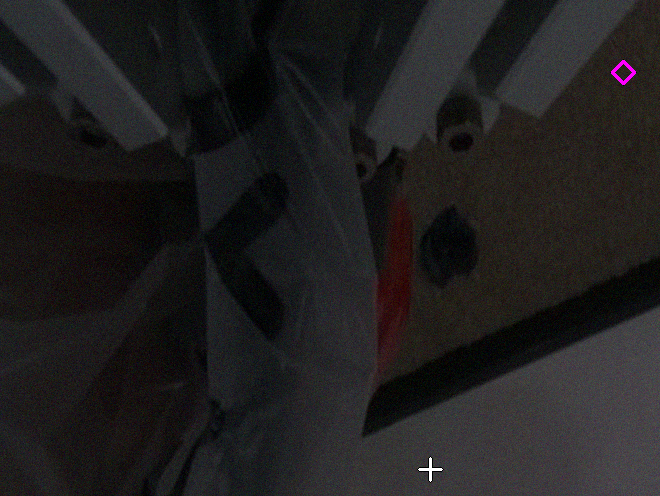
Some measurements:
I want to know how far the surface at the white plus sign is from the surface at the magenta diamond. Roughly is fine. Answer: Roughly 317 mm in a straight line.
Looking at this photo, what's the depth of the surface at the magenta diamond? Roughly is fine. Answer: Roughly 453 mm.
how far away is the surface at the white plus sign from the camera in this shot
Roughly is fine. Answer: 453 mm or so.
